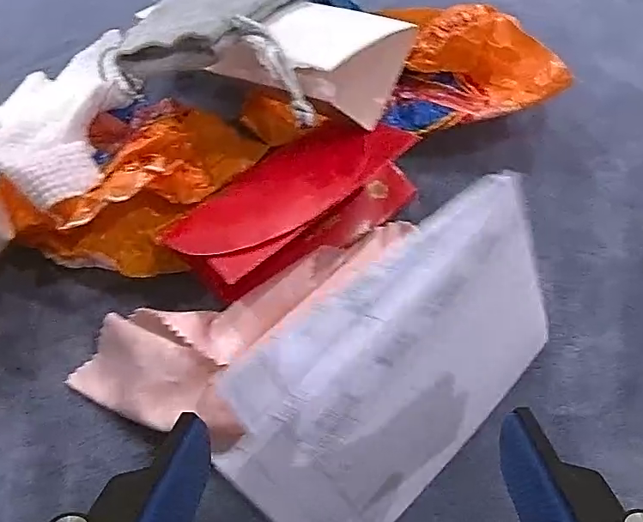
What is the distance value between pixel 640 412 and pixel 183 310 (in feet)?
0.580

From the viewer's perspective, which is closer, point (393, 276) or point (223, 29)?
point (393, 276)

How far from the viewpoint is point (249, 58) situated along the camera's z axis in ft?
0.654

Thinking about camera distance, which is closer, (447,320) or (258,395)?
(258,395)

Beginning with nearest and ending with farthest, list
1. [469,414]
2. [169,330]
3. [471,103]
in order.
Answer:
[469,414] < [169,330] < [471,103]

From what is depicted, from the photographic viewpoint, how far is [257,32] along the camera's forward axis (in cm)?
19.3

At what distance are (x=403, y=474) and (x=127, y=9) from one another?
0.346 meters

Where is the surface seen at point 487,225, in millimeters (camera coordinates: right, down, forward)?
(43, -10, 135)

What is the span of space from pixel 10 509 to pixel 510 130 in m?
0.271

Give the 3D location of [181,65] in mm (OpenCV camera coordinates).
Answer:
(-59, -81, 206)

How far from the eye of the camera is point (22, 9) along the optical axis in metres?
0.360

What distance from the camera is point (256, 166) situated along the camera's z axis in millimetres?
216

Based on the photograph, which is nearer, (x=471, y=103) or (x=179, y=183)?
(x=179, y=183)

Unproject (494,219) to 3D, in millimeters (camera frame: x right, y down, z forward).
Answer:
(46, -11, 136)

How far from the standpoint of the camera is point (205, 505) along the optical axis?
0.159m

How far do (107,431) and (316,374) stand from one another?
10.3 centimetres

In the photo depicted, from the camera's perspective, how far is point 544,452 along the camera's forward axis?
92mm

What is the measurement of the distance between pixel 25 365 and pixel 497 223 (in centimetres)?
18.3

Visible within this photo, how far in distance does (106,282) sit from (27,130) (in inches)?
3.23

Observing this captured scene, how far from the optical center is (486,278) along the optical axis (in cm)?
14.0

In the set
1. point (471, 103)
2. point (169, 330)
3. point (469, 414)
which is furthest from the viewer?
point (471, 103)

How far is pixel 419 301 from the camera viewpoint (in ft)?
0.409

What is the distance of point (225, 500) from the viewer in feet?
0.523
